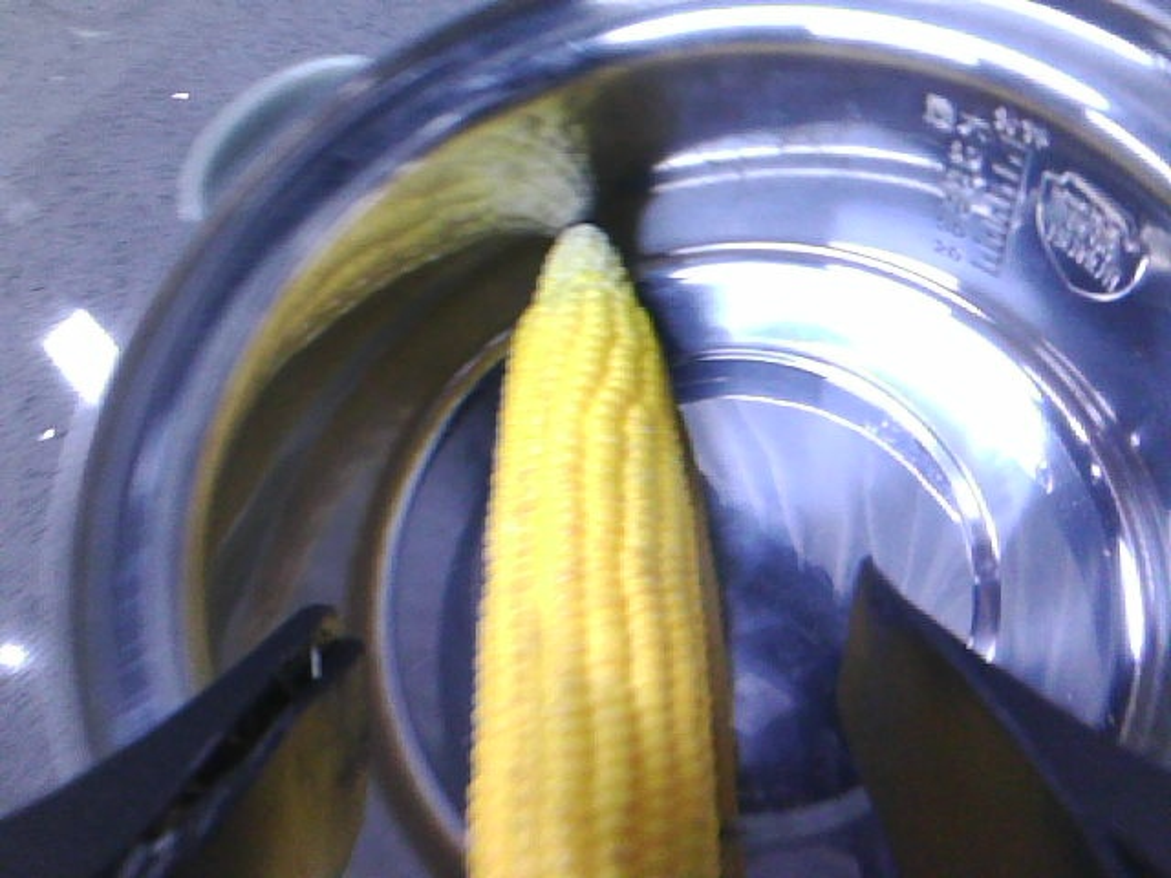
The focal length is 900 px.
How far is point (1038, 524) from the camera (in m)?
0.22
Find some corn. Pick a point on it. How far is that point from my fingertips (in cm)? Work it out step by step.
Where the fingertips would meet: at (603, 665), depth ≈ 11.7 cm
Corn: at (597, 624), depth ≈ 18.6 cm
Forward = object depth - fingertip depth = 18.6 - 11.7 = 6.9 cm
Right of the fingertips ≈ 0.1 cm
Down from the fingertips ≈ 1.1 cm
Distance = √(forward² + right² + down²) = √(6.9² + 0.1² + 1.1²) = 7.0 cm
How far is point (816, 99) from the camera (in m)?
0.21
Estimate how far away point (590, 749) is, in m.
0.17
